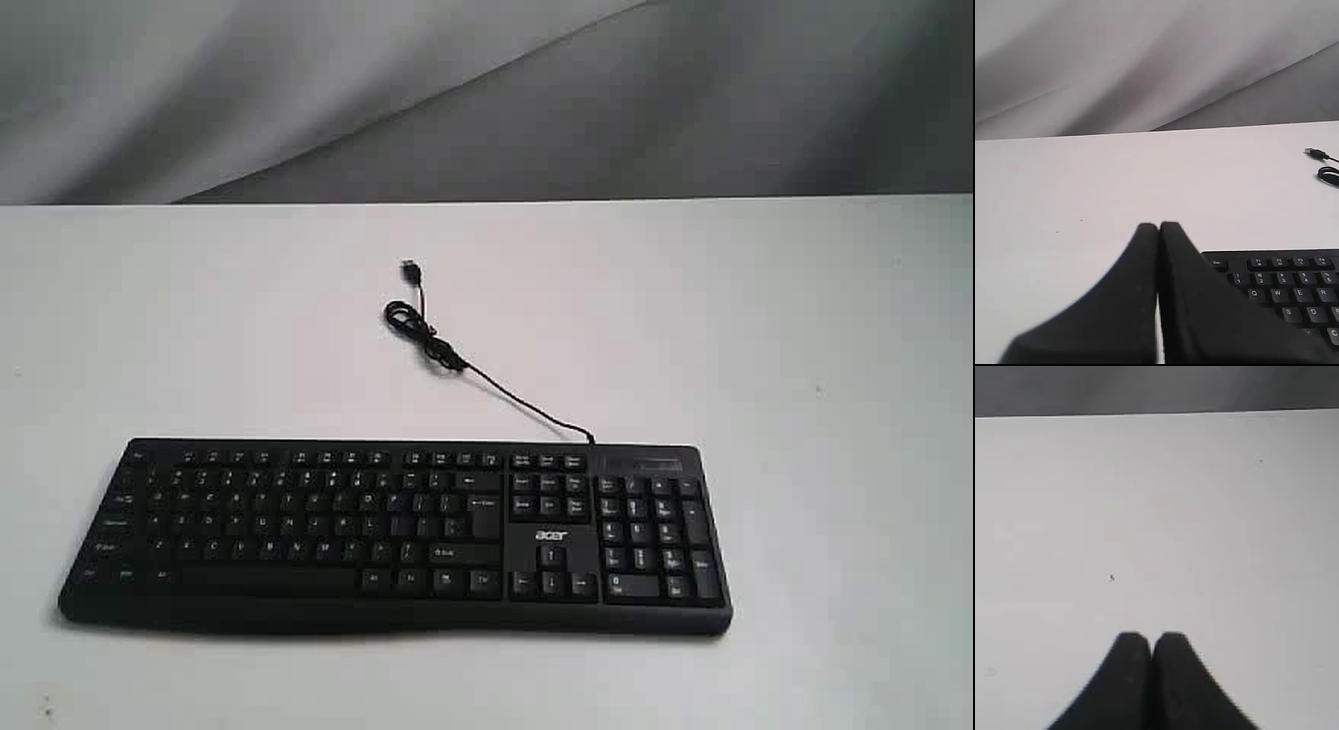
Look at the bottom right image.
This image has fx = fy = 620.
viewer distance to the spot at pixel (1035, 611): 0.390 meters
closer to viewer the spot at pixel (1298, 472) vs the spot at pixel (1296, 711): The spot at pixel (1296, 711)
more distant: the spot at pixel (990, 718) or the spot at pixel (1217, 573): The spot at pixel (1217, 573)
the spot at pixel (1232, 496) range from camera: 0.514 meters
